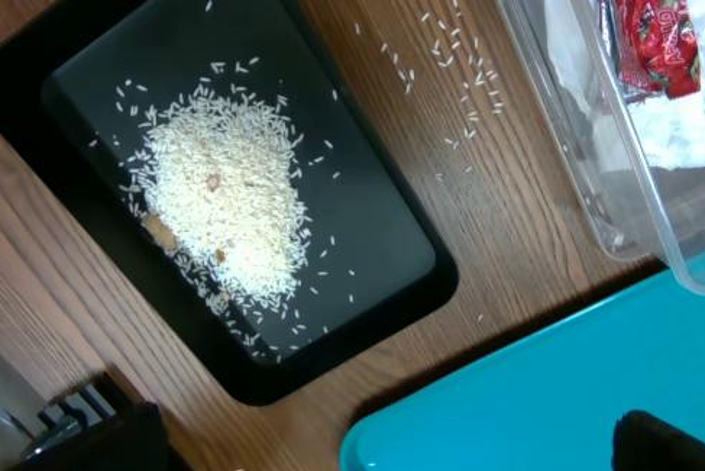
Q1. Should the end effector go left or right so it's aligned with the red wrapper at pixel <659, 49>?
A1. Right.

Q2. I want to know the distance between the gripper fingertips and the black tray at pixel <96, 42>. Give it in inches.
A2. ~12.7 in.

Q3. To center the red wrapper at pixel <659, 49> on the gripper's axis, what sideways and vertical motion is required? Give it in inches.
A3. Right: 6.1 in; up: 2.5 in.

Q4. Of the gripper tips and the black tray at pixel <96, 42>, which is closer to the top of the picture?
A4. The black tray at pixel <96, 42>.

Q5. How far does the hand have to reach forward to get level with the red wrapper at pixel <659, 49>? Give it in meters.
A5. ~0.230 m.

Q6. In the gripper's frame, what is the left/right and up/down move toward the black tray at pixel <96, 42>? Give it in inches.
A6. Left: 7.4 in; up: 2.6 in.

